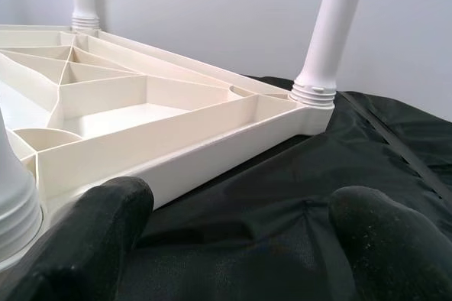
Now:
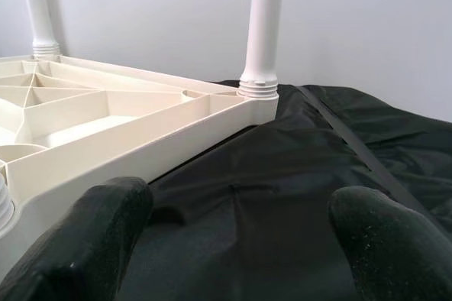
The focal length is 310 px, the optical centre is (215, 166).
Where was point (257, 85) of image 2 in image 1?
[314, 92]
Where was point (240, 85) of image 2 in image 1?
[293, 89]
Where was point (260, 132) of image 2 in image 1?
[316, 144]
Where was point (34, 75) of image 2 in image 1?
[72, 48]
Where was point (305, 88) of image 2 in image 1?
[349, 94]
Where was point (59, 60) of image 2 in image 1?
[97, 35]
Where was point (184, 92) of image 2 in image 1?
[230, 87]
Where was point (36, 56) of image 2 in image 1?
[74, 28]
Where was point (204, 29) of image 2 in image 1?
[250, 21]
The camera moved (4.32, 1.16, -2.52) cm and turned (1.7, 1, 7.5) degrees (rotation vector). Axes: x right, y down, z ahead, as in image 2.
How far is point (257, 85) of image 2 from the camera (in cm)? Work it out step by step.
Same point in image 1: (314, 92)
Lens distortion: small
Without the rotation = (314, 92) rotated by (-1.7, -1, -7.5) degrees = (298, 90)
Parallax in x = 298 - 257 = 41 px
Pixels from centre = 298 - 215 = 83 px
Depth = (focal length × move right - pixels from centre × move ahead) / parallax = (310 × 4.32 - 83 × (-2.52)) / 41 = (1339.2 - (-209.16)) / 41 = 1548.36 / 41 = 37.8 cm
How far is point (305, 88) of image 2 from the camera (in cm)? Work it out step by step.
Same point in image 1: (349, 94)
Lens distortion: small
Without the rotation = (349, 94) rotated by (-1.7, -1, -7.5) degrees = (332, 88)
Parallax in x = 332 - 305 = 27 px
Pixels from centre = 332 - 215 = 117 px
Depth = (focal length × move right - pixels from centre × move ahead) / parallax = (310 × 4.32 - 117 × (-2.52)) / 27 = (1339.2 - (-294.84)) / 27 = 1634.04 / 27 = 60.5 cm
